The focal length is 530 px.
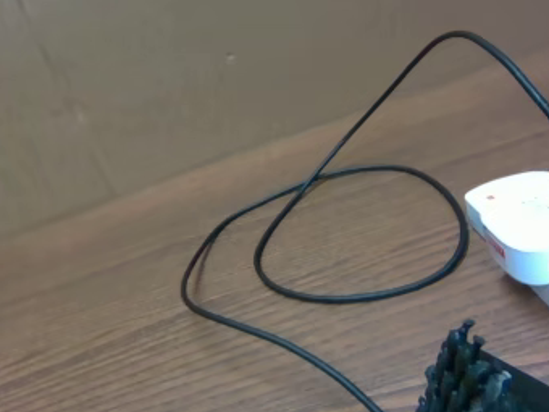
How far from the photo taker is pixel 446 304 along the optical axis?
35.0 centimetres

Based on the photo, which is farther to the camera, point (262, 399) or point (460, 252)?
point (460, 252)

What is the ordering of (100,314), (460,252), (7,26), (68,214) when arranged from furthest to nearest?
(68,214) > (7,26) > (100,314) > (460,252)

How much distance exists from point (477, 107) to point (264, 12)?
23.6cm

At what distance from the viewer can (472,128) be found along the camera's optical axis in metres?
0.52

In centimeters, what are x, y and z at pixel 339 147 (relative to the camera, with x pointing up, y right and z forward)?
(6.1, 6.5, 56.2)

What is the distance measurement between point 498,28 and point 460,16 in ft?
0.14

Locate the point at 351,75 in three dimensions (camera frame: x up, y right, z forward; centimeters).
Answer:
(14.9, 8.5, 61.2)

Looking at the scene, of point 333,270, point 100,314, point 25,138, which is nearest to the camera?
point 333,270

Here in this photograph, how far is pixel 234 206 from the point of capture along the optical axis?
0.54 metres

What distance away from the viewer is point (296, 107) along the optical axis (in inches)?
24.49

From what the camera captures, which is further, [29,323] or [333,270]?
[29,323]

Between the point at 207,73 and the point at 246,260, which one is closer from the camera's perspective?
the point at 246,260

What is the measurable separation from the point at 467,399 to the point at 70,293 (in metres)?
0.47

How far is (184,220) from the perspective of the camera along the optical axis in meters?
0.54

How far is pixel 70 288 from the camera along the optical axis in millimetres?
501

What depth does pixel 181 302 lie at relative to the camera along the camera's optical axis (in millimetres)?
428

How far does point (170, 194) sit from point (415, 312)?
33.9 centimetres

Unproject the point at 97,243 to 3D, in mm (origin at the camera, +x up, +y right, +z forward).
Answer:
(-42, -196, 562)

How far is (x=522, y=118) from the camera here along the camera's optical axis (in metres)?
0.50

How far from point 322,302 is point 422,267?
72mm

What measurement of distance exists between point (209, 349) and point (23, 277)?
0.29 m

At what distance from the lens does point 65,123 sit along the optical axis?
59.4 cm
